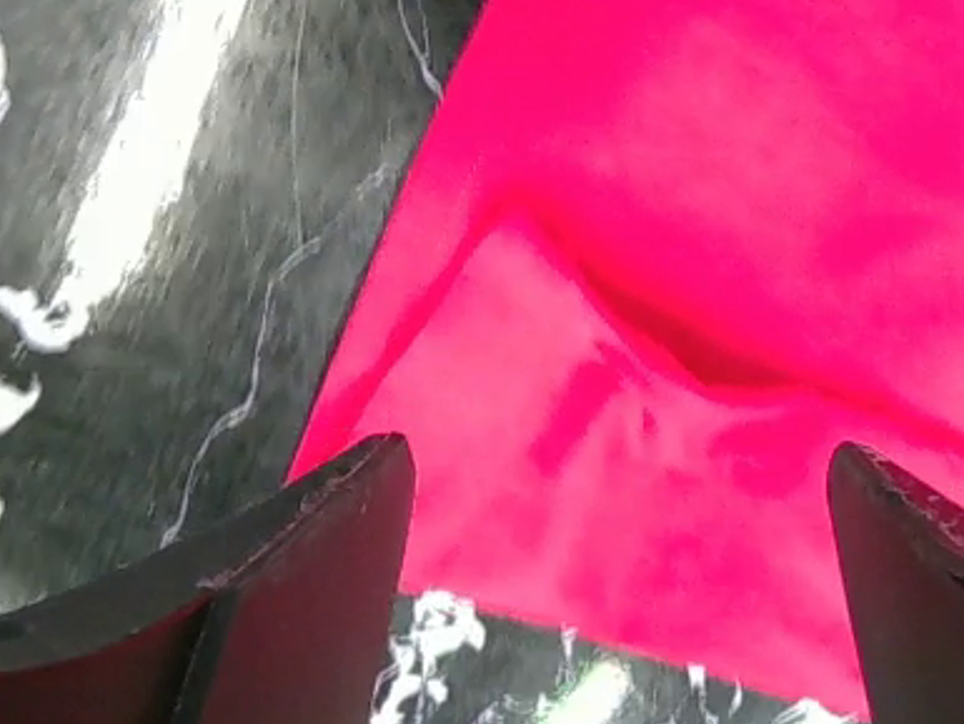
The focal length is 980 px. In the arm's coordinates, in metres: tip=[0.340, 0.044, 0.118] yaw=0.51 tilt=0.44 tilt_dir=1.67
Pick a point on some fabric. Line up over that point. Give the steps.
Fabric: pixel (937, 98)
Going straight down, the gripper lands at: (550, 240)
Error right in the image ≈ 0.096 m
Error up in the image ≈ 0.031 m
Image right, in the arm's axes = (cos(yaw), sin(yaw)) = (cos(0.51), sin(0.51)) = (0.873, 0.488)
Image up, in the arm's axes = (-sin(yaw), cos(yaw)) = (-0.488, 0.873)
Move = error right × image right + error up × image up = 0.096 × (0.873, 0.488) + 0.031 × (-0.488, 0.873) = (0.069, 0.074) m
Target = tip + move = (0.340, 0.044) + (0.069, 0.074) = (0.409, 0.118) m
Length of the move = √(0.069² + 0.074²) = 0.101 m
Lined up to begin with (within 0.02 m)? 0.101 ≥ 0.02, so no
